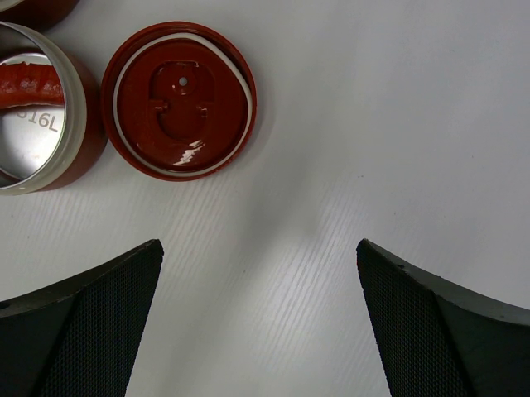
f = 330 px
Query: What lateral correction lines the TCP up with the red lid at (179, 88) in mm?
Result: 61 millimeters to the left.
Query: 90 millimeters forward along the gripper axis — would that still leave it short of the red lid at (179, 88)? (Y/N)
Result: Y.
